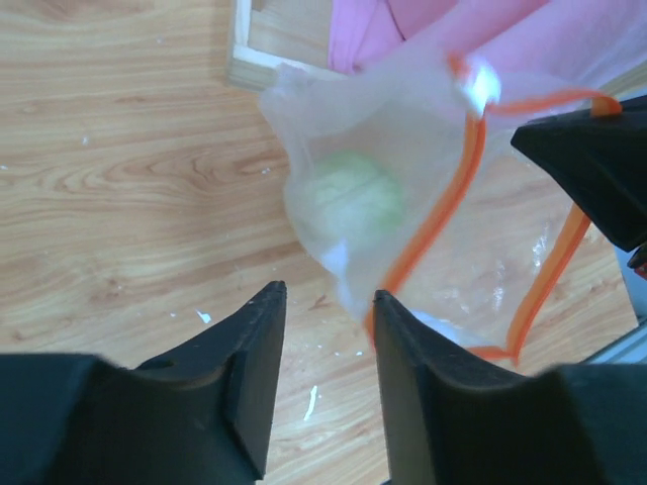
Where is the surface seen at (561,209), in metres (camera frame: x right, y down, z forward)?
(0.349, -0.055, 0.589)

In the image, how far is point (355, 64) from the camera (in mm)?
456

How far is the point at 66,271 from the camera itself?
1.087 ft

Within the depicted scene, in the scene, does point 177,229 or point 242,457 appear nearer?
point 242,457

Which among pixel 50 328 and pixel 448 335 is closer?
pixel 50 328

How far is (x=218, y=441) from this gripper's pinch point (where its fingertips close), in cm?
8.6

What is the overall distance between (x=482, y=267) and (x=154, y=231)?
1.287 ft

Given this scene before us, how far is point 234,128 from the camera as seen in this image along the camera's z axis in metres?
0.41

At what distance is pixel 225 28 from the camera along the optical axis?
0.42 metres

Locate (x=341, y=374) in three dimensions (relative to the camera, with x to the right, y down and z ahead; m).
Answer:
(0.012, 0.135, 0.415)

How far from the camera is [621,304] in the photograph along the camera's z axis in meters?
0.61

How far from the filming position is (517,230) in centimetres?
54.6

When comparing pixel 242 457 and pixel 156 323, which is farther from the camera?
pixel 156 323

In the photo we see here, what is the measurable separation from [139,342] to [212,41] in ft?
1.01

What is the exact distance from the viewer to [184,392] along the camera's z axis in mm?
49

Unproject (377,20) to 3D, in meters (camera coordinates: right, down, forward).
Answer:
(0.059, -0.278, 0.483)

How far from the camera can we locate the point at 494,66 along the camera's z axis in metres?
0.25

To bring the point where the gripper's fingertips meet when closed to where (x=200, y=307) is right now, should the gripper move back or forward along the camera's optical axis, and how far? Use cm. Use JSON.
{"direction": "forward", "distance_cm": 22.0}

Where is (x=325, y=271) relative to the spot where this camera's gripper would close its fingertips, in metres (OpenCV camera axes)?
(-0.004, 0.008, 0.275)

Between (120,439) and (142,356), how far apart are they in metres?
0.34

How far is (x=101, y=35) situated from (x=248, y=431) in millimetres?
419

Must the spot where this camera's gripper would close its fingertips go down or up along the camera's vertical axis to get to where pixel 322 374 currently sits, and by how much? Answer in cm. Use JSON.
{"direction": "down", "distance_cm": 11.4}

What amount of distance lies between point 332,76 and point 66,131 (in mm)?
252

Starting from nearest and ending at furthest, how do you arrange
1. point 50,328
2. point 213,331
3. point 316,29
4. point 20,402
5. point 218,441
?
point 20,402 < point 218,441 < point 213,331 < point 50,328 < point 316,29

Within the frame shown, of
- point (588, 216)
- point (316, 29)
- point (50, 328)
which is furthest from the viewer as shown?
point (316, 29)

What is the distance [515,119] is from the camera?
0.19 meters

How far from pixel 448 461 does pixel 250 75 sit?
0.40 metres
